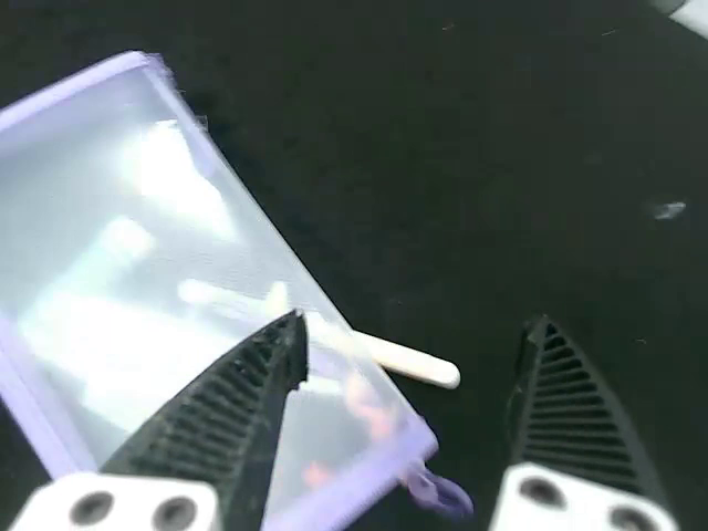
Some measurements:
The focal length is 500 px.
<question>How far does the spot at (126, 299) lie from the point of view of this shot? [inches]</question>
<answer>roughly 9.4 in</answer>
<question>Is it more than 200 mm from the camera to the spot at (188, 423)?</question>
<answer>nope</answer>
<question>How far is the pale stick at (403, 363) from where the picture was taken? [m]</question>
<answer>roughly 0.253 m</answer>
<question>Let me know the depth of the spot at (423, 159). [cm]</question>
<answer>roughly 29.2 cm</answer>
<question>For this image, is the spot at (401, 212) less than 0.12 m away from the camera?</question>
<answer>nope</answer>
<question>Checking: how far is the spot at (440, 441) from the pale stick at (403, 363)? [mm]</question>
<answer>roughly 43 mm</answer>
